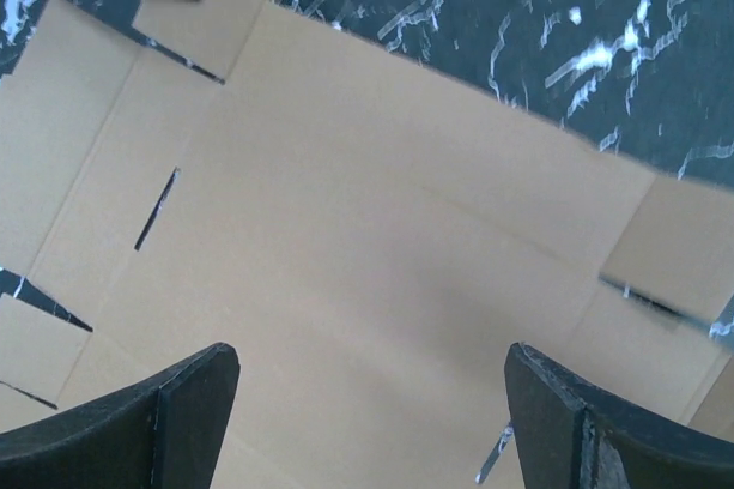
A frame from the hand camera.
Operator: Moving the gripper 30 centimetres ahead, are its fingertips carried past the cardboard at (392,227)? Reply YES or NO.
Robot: YES
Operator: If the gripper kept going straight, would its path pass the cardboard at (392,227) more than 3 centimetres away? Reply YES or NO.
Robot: YES
